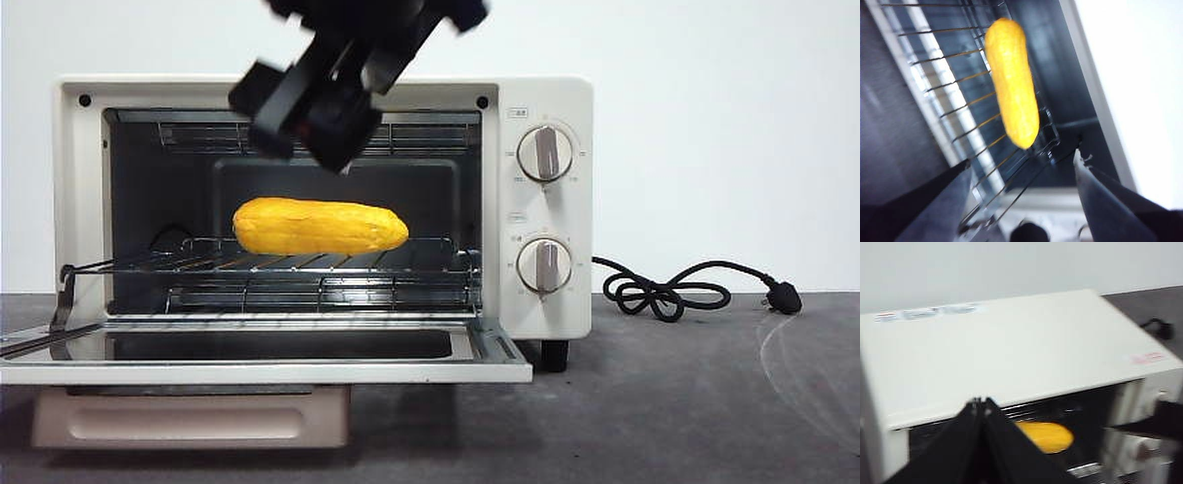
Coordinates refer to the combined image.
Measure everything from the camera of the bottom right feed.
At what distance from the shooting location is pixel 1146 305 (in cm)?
109.0

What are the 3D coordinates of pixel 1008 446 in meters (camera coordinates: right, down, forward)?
(-0.003, 0.018, 0.099)

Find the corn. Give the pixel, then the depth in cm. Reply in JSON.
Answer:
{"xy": [1045, 436], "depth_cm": 54.1}

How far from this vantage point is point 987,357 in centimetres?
50.3

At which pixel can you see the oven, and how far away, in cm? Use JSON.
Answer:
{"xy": [1003, 342], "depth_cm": 53.2}

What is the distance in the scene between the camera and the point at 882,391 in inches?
17.17

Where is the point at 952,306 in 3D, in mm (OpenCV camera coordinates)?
(-94, -76, 587)

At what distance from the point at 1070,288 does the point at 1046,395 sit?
65.0 cm

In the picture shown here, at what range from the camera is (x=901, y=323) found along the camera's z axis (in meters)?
0.540

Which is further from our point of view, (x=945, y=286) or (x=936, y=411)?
(x=945, y=286)

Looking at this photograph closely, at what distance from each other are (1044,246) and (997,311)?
0.423 meters

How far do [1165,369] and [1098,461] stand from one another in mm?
157

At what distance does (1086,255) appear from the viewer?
1.029 meters

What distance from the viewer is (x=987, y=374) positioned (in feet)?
1.568

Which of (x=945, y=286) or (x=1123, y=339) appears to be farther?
(x=945, y=286)

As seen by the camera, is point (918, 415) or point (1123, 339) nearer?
point (918, 415)

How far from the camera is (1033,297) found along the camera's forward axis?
2.092ft

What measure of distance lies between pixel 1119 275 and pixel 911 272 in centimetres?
53.0

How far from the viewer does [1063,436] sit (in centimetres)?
55.0
